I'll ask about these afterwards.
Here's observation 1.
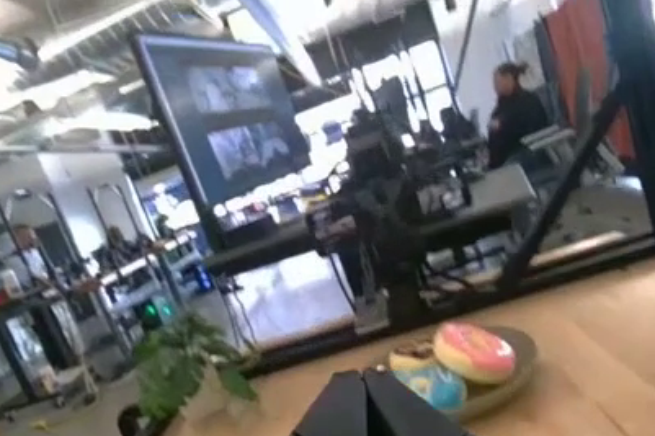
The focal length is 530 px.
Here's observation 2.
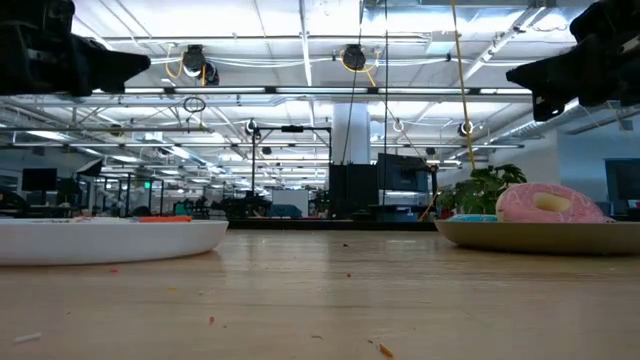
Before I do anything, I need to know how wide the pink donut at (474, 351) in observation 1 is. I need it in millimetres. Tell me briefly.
Width-wise, the pink donut at (474, 351) in observation 1 comes in at 84 millimetres.
